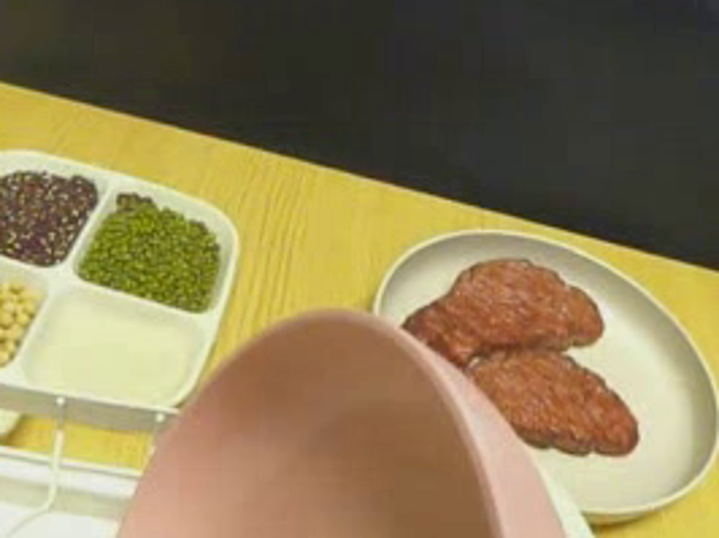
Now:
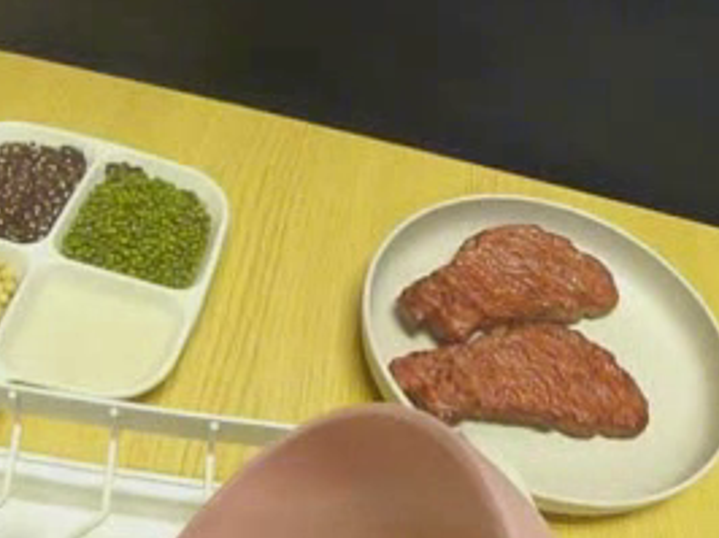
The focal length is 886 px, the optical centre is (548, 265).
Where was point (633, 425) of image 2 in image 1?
[625, 443]
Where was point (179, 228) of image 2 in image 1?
[191, 256]
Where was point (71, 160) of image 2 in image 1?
[83, 190]
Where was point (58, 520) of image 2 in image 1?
[95, 531]
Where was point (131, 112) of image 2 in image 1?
[135, 146]
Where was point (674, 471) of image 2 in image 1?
[664, 485]
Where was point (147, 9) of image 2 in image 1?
[150, 47]
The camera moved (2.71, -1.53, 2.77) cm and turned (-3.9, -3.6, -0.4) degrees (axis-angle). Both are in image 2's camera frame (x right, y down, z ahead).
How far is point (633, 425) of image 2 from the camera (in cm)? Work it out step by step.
Match in image 1: (625, 443)
Lens distortion: too large to triangulate
Depth ≈ 42.9 cm
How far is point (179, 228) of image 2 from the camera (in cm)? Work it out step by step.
Match in image 1: (191, 256)
Lens distortion: too large to triangulate
Depth ≈ 42.0 cm
